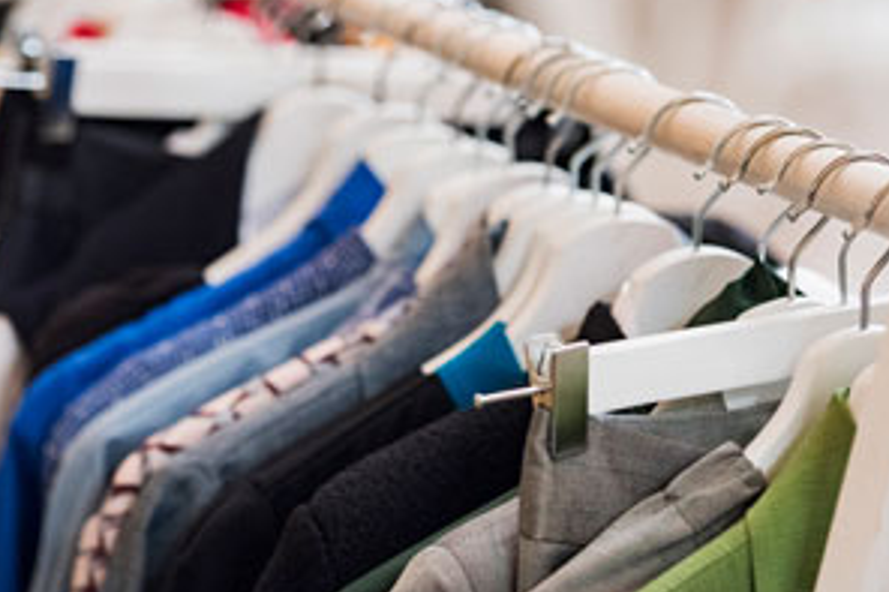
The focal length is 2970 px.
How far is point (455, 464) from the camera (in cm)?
162.8
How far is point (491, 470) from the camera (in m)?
1.640
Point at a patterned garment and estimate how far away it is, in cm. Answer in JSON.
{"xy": [211, 335], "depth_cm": 190.9}
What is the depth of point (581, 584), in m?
1.512
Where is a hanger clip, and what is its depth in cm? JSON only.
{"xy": [554, 392], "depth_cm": 153.6}
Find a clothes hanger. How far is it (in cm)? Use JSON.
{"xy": [728, 347], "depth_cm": 158.5}
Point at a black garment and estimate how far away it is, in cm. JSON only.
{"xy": [121, 226], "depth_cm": 211.5}
